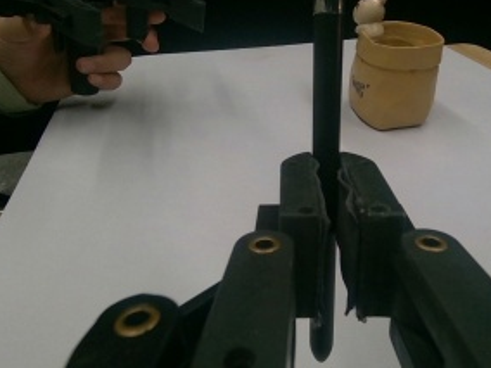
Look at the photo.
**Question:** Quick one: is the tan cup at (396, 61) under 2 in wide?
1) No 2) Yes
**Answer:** 1

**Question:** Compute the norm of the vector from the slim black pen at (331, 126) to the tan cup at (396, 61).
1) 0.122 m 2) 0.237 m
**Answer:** 2

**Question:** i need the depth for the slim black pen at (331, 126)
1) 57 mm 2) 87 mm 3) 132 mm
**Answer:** 2

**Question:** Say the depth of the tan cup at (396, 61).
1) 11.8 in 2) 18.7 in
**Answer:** 1

